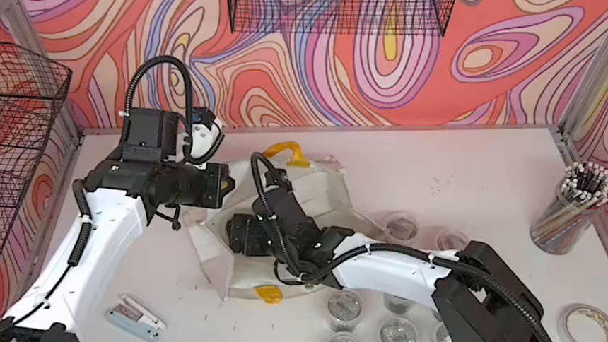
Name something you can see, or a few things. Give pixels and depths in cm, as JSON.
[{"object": "pencil holder with pencils", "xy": [584, 186], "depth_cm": 92.4}, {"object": "silver stapler", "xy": [131, 318], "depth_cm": 90.5}]
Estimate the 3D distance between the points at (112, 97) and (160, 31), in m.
0.217
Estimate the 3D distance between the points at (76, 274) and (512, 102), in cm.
105.7
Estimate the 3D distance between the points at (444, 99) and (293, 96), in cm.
35.4
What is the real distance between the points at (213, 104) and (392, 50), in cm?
41.9
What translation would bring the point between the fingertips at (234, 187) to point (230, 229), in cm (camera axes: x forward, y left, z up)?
1.1, 0.8, -6.9
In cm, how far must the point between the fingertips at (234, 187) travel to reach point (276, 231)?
14.8
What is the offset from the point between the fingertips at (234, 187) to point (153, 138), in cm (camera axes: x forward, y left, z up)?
-19.9, 7.6, 6.4
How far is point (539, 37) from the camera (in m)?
1.090
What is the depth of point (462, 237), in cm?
96.9
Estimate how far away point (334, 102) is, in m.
1.213
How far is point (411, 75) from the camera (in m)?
1.154
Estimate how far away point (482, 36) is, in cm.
107.6
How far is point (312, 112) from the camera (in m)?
1.238
